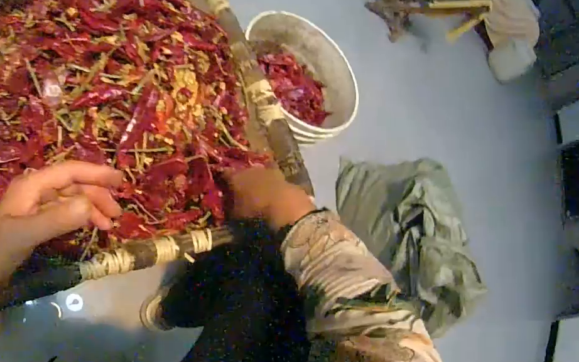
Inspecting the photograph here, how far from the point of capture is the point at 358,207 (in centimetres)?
112.4

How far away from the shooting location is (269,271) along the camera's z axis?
1.617 ft

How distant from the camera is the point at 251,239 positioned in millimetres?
518

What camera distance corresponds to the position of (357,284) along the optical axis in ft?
1.26

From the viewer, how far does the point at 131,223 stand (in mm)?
498
